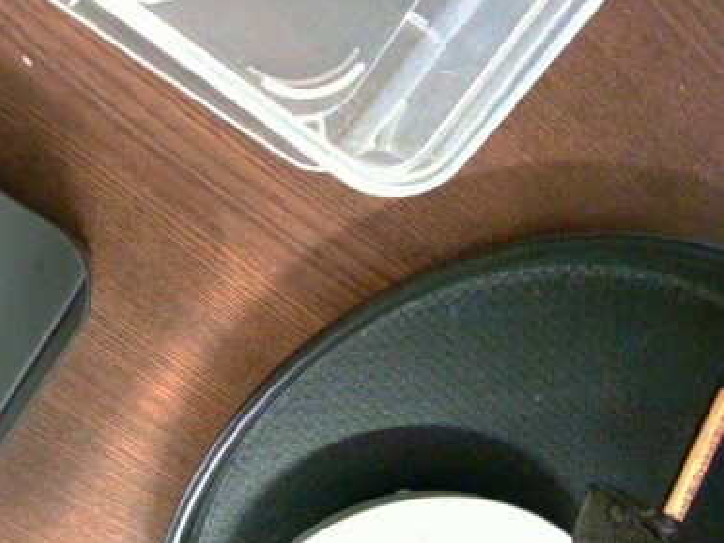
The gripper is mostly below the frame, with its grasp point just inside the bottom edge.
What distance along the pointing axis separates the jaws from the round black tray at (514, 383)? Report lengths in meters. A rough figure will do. Estimated 0.16m.
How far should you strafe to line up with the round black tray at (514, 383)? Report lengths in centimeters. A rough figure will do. Approximately 10cm to the right.
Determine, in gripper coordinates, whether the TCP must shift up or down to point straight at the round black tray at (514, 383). It's down.
